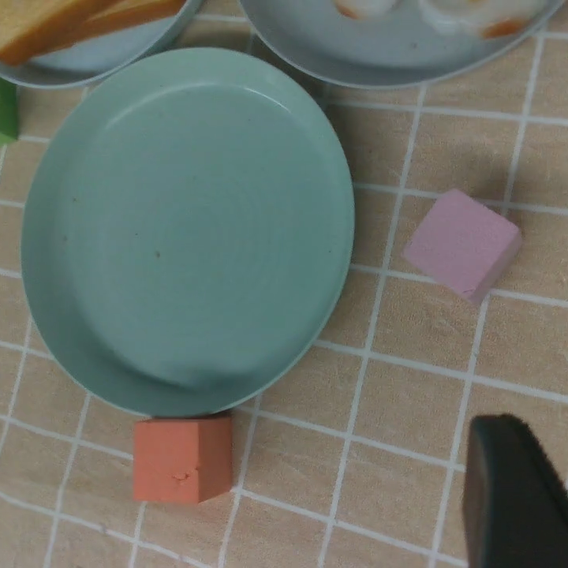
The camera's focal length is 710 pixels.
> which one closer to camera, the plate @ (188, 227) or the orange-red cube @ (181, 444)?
The orange-red cube
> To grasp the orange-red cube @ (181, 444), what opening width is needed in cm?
4.6 cm
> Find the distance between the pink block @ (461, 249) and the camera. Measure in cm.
29.1 cm
